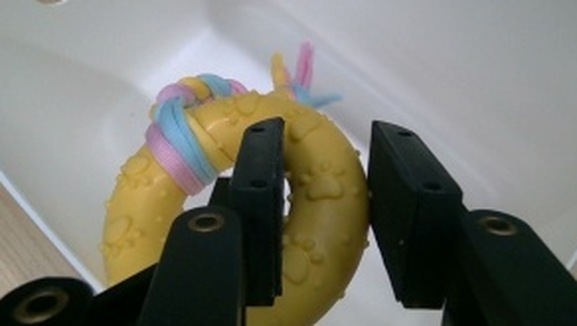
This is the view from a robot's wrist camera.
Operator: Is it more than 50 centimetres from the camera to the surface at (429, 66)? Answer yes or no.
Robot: No.
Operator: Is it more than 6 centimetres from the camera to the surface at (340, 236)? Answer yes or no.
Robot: Yes.
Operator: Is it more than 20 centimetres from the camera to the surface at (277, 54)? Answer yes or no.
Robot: Yes.
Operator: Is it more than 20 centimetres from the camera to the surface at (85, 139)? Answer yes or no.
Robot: Yes.
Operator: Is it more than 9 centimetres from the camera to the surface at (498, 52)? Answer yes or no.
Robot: Yes.
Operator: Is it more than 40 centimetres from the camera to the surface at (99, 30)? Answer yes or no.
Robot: No.
